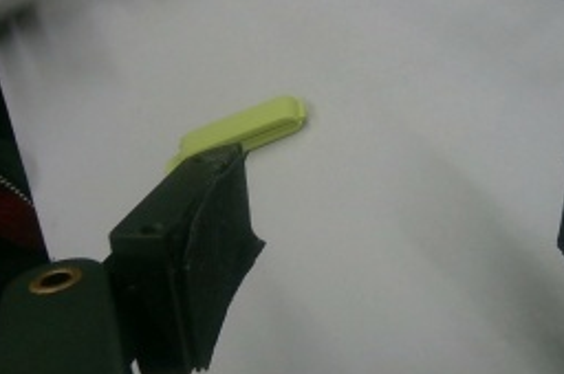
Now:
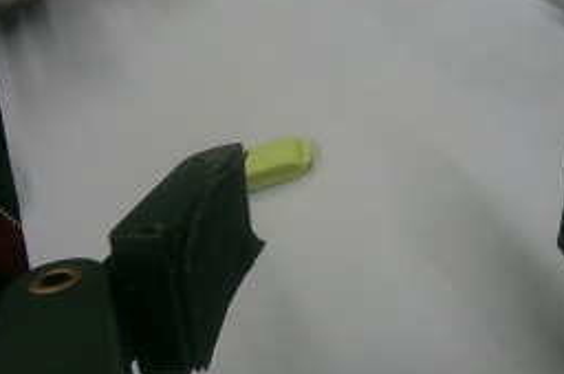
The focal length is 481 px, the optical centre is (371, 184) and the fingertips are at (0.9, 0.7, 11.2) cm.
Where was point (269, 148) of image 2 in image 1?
[265, 107]
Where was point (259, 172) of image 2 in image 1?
[257, 130]
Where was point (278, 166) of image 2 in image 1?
[275, 122]
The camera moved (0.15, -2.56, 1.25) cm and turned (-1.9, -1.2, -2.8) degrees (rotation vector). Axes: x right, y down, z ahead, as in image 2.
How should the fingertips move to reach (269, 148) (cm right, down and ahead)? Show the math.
Same point in image 1: (265, 107)
Lens distortion: small
Without the rotation = (265, 107) rotated by (1.9, 1.2, 2.8) degrees = (279, 86)
Shift in y = 86 - 148 = -62 px
Pixels from centre = 86 - 184 = -98 px
Depth = (focal length * move down - pixels from centre * move ahead) / shift = (481 * (-2.56) - (-98) * 1.25) / (-62) = (-1231.36 - (-122.5)) / (-62) = -1108.86 / (-62) = 17.9 cm
Right of the camera = (x - centre x) * depth / focal length = (269 - 371) * 17.9 / 481 = -3.8 cm
Down from the camera = (y - centre y) * depth / focal length = (148 - 184) * 17.9 / 481 = -1.3 cm
From the fingertips = (right, down, depth) - fingertips = (-3.8, -1.3, 17.9) - (0.9, 0.7, 11.2) = (-4.7, -2.0, 6.7) cm
Between the fingers? no
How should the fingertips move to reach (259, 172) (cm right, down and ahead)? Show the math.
Same point in image 1: (257, 130)
Lens distortion: small
Without the rotation = (257, 130) rotated by (1.9, 1.2, 2.8) degrees = (270, 109)
Shift in y = 109 - 172 = -63 px
Pixels from centre = 109 - 184 = -75 px
Depth = (focal length * move down - pixels from centre * move ahead) / shift = (481 * (-2.56) - (-75) * 1.25) / (-63) = (-1231.36 - (-93.75)) / (-63) = -1137.61 / (-63) = 18.1 cm
Right of the camera = (x - centre x) * depth / focal length = (259 - 371) * 18.1 / 481 = -4.2 cm
Down from the camera = (y - centre y) * depth / focal length = (172 - 184) * 18.1 / 481 = -0.5 cm
From the fingertips = (right, down, depth) - fingertips = (-4.2, -0.5, 18.1) - (0.9, 0.7, 11.2) = (-5.1, -1.2, 6.9) cm
Between the fingers? no
